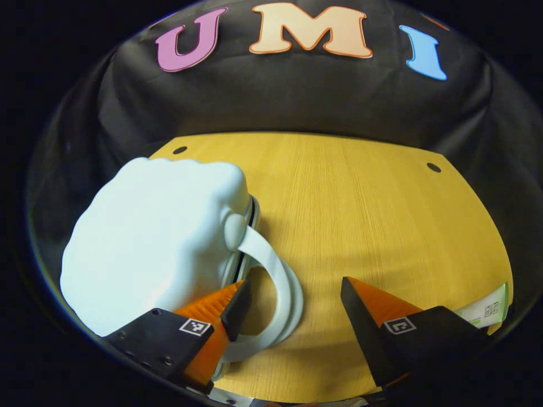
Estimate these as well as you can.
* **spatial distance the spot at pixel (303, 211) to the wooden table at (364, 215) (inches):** 4.5
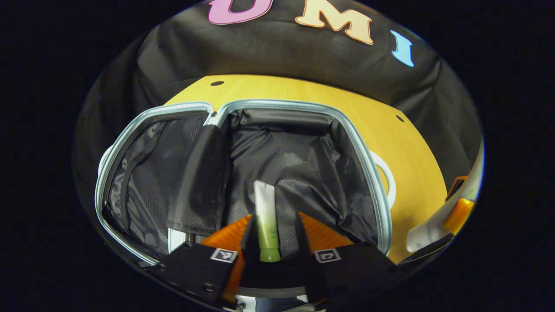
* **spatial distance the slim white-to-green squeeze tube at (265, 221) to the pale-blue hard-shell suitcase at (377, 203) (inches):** 5.6
